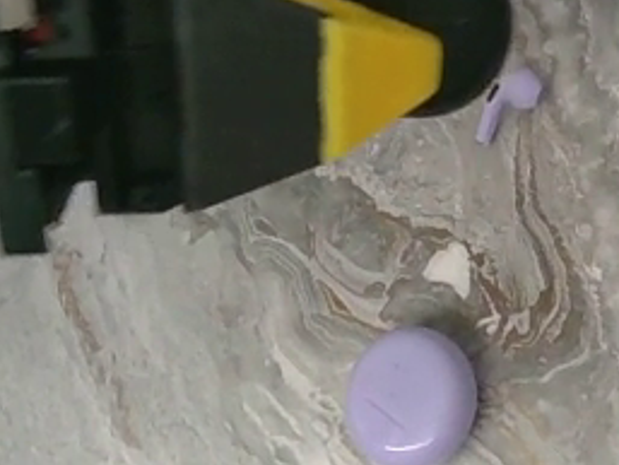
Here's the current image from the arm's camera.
| distant one of pixel (22, 249), pixel (355, 321) | pixel (355, 321) |
| pixel (213, 1) ↔ pixel (355, 321) distance | 19 centimeters |
| pixel (432, 104) observed depth | 24 centimeters |
| dist pixel (83, 27) to pixel (186, 186) | 4 centimeters |
